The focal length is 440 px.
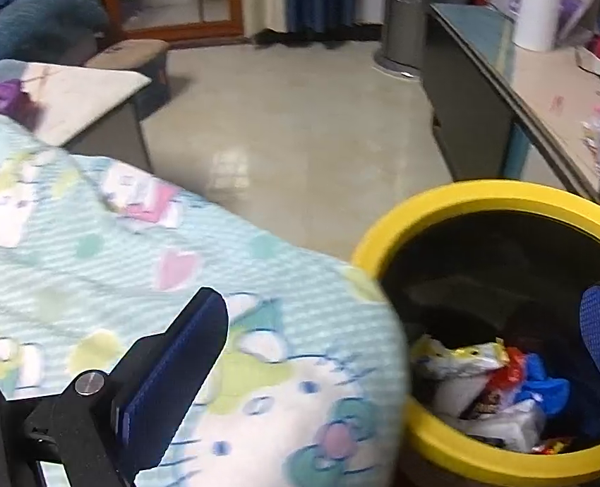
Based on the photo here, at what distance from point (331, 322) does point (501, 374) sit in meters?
0.315

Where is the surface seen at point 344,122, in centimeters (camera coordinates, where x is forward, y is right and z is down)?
(147.1, 15.1, -42.1)

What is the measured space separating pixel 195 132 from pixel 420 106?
83.4 cm

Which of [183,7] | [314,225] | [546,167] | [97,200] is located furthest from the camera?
[183,7]

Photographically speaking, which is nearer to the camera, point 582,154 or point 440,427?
point 440,427

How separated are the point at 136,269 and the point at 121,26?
8.243 ft

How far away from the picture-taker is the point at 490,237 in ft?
1.252

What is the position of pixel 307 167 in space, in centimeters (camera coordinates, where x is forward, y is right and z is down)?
(129.1, 2.1, -22.6)

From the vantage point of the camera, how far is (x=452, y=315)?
0.451m

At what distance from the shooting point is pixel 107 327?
221 mm

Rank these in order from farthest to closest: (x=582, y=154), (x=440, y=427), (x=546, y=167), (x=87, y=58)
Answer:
1. (x=87, y=58)
2. (x=546, y=167)
3. (x=582, y=154)
4. (x=440, y=427)

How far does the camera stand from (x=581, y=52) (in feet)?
2.552

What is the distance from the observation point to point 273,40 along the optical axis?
2.049m

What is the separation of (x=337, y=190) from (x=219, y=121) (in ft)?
1.916

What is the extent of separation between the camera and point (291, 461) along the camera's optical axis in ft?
0.545

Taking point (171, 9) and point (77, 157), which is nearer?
point (77, 157)

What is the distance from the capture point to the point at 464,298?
43.6 centimetres

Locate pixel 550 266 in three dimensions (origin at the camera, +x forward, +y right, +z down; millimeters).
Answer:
(374, 240, 29)

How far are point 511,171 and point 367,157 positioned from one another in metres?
0.614

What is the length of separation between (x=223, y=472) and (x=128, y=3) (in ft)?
8.628

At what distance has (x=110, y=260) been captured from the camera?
259mm

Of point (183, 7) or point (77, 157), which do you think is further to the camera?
point (183, 7)

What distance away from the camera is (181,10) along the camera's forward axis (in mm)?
2150
